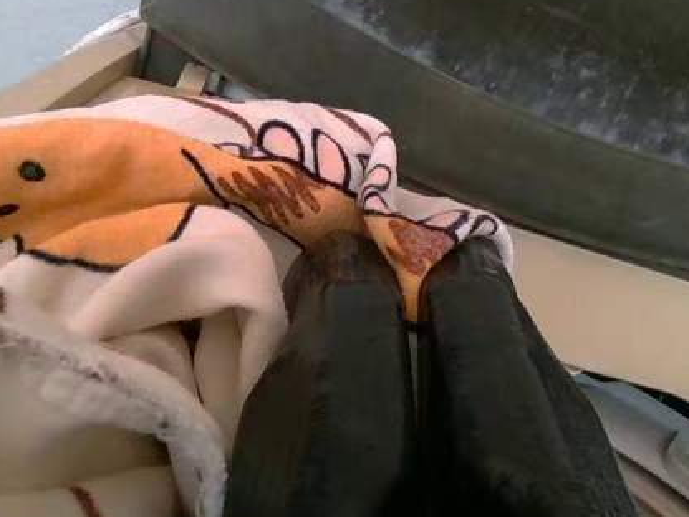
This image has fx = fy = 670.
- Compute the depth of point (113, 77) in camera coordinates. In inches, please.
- 11.4 in
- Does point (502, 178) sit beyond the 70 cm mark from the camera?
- No
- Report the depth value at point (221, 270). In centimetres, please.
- 8.0 cm
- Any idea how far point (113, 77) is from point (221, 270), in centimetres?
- 23.9 cm
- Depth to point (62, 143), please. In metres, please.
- 0.079 m
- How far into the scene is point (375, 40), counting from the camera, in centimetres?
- 28.8 cm
